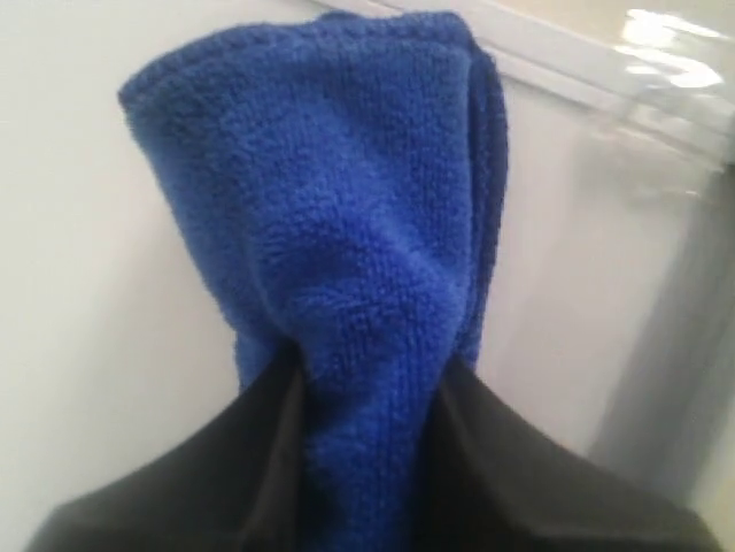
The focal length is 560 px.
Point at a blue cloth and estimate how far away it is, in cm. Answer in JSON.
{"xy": [345, 242], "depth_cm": 9.4}
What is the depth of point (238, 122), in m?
0.09
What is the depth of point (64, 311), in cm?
15.3
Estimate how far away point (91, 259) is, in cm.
15.1
